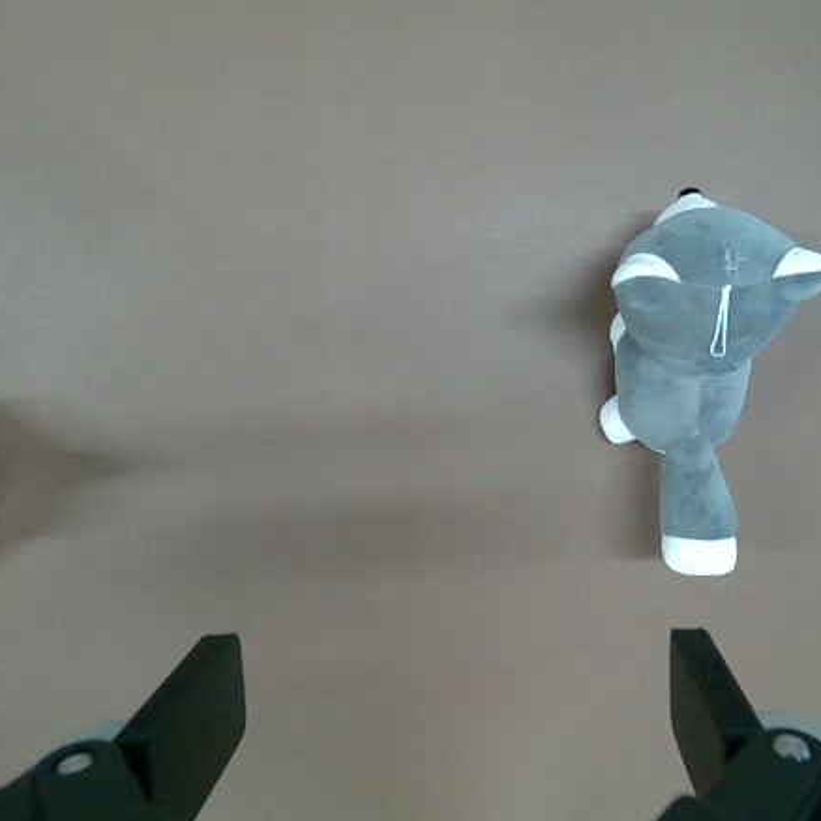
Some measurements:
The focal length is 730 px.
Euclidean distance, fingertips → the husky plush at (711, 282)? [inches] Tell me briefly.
13.2 in away.

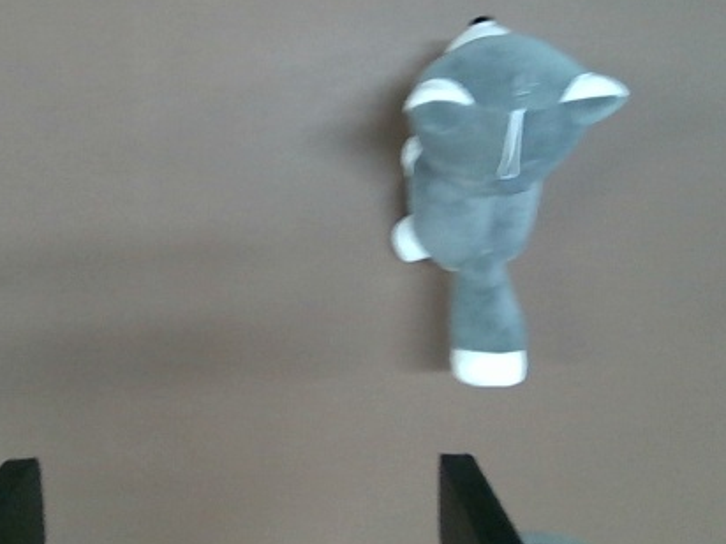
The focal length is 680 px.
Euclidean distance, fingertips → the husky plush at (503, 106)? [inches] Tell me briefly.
13.3 in away.

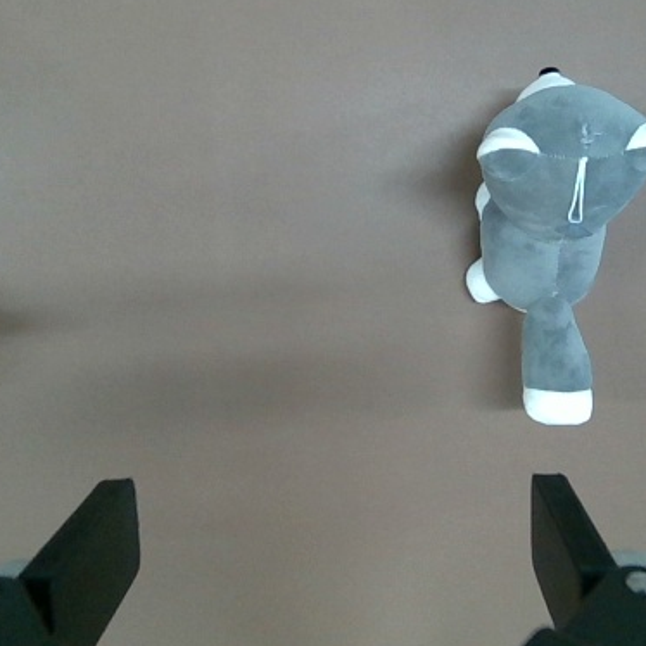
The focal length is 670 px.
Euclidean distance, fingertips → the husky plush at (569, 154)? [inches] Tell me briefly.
13.2 in away.

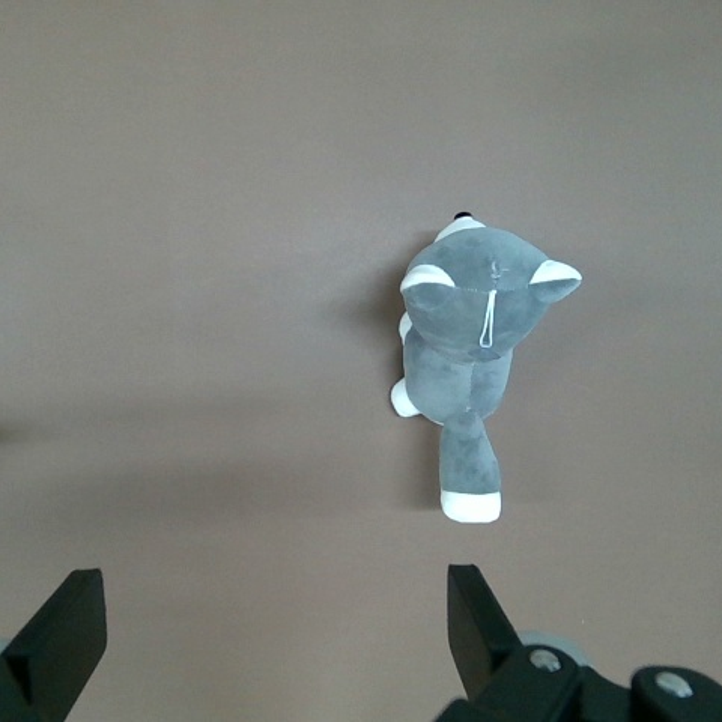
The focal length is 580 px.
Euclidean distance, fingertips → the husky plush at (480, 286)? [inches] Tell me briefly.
13.3 in away.

